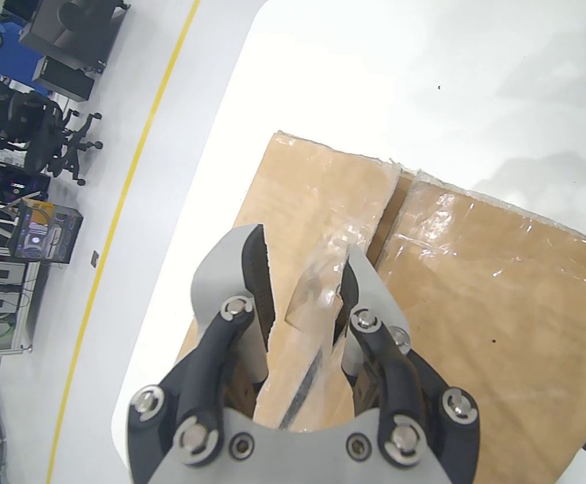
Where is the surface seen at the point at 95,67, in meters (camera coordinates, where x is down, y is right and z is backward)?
(-1.789, -2.033, -2.800)

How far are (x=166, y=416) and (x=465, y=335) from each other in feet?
0.40

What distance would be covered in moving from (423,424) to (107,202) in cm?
262.0

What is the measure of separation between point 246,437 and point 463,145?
1.119 feet

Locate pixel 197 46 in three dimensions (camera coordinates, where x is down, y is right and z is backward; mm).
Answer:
(-1318, -648, -1865)

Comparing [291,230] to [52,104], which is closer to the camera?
[291,230]

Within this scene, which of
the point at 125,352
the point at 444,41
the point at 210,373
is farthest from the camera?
the point at 125,352

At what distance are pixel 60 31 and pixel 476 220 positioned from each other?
381.4 centimetres

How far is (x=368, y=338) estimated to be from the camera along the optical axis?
0.08 metres

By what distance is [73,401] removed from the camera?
6.595ft

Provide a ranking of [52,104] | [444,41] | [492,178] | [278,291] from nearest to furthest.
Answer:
[278,291] → [492,178] → [444,41] → [52,104]

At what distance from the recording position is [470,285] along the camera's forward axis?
0.12 meters

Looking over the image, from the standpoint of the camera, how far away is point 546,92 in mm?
256

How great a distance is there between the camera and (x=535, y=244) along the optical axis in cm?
11.0

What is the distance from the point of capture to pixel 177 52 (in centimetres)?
200.5

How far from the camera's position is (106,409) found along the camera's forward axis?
1741 millimetres

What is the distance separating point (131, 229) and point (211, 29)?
56.18 inches

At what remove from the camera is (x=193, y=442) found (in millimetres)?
59

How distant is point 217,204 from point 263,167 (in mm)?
317

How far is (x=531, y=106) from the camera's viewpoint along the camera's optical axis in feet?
0.86

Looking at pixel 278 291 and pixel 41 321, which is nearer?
pixel 278 291

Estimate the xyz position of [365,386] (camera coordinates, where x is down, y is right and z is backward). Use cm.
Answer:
(4.3, 2.1, -7.9)

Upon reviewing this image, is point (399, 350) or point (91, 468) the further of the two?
point (91, 468)
